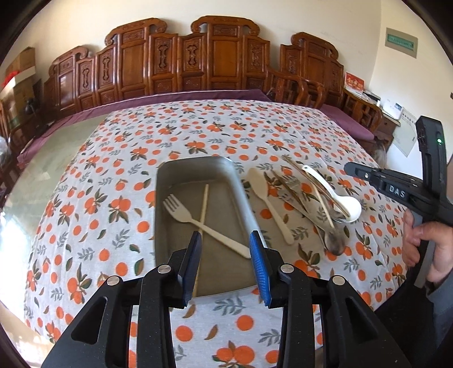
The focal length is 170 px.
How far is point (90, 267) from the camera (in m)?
0.185
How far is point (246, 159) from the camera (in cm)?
37.5
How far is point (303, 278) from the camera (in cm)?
6.8
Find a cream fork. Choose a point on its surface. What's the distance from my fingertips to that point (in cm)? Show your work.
Where the fingertips would meet: at (225, 237), depth ≈ 13.1 cm
Cream fork: at (181, 212), depth ≈ 25.6 cm
Forward = object depth − fingertip depth = 25.6 − 13.1 = 12.5 cm
Right of the fingertips ≈ -6.8 cm
Down from the fingertips ≈ -0.4 cm
Distance = √(forward² + right² + down²) = √(12.5² + (-6.8)² + (-0.4)²) = 14.2 cm
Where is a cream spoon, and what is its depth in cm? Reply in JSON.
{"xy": [259, 181], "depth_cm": 31.1}
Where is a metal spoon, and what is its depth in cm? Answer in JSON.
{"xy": [335, 243], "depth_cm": 24.0}
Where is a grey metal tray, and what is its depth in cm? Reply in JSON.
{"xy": [243, 198], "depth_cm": 24.0}
